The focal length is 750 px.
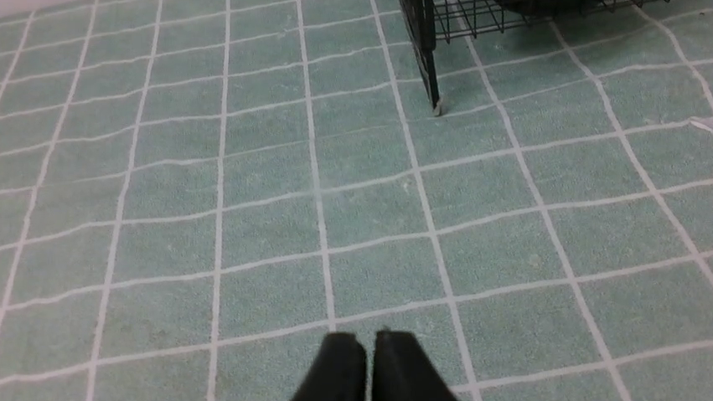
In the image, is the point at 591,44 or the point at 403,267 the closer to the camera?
the point at 403,267

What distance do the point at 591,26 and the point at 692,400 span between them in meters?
0.240

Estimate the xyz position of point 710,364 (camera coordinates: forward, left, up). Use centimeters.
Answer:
(26.2, -12.2, -5.7)

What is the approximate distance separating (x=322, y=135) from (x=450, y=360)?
0.156m

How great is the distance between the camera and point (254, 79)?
0.442 meters

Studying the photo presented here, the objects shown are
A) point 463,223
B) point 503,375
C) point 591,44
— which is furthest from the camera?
point 591,44

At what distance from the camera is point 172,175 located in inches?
15.18

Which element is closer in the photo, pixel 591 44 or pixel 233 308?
pixel 233 308

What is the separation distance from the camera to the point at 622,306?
0.935 ft

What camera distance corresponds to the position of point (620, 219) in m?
0.317

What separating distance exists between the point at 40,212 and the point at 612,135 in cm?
28.1

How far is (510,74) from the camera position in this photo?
40.4 cm

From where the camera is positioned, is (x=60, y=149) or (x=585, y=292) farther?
(x=60, y=149)

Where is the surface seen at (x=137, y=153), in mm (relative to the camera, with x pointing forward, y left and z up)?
(404, 117, 25)

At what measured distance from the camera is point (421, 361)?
0.338ft

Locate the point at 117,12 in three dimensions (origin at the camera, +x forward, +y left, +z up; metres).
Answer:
(0.534, 0.168, 0.133)

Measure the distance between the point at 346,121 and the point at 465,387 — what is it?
17.3cm

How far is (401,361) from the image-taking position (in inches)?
4.03

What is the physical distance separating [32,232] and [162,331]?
105mm

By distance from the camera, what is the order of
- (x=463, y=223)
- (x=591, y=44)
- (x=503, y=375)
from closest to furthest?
(x=503, y=375)
(x=463, y=223)
(x=591, y=44)

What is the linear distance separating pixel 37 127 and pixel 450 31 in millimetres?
247

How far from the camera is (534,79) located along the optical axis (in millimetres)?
398

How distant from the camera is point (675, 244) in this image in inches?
11.94
